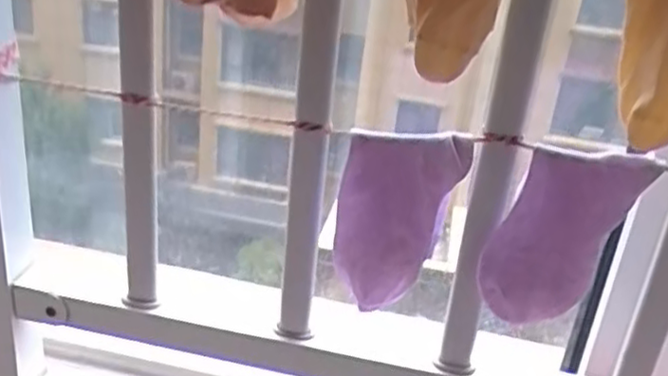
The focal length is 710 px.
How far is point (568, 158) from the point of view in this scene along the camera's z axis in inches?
17.18

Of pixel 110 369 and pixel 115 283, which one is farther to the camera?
pixel 115 283

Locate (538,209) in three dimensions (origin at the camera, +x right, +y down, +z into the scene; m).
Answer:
(0.131, 0.014, 0.453)

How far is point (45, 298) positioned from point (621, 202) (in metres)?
0.431

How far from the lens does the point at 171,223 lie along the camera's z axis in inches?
27.83

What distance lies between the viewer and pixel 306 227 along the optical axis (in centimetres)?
49.0

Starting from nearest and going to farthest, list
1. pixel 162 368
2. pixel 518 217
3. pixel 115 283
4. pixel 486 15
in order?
pixel 486 15 < pixel 518 217 < pixel 162 368 < pixel 115 283

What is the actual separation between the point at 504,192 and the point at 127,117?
0.270 m

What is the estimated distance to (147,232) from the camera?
0.733 meters

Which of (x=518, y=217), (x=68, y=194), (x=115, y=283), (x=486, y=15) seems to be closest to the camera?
(x=486, y=15)

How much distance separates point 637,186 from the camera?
437 millimetres

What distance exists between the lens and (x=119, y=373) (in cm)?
69.5

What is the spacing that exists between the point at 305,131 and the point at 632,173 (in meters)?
0.206

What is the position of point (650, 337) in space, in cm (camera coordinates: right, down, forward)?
(21.9, 10.4, 49.2)

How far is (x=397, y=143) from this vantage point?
45.6cm

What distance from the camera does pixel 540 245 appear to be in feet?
1.523

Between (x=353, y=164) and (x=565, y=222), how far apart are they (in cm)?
14.1

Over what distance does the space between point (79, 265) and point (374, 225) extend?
0.620 m

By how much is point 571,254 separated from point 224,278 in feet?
1.752

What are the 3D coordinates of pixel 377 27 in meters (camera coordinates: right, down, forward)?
(0.041, -0.152, 0.669)

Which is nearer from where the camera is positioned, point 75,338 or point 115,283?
point 75,338

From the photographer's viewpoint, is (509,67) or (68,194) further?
(68,194)

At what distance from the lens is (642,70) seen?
40.4 centimetres
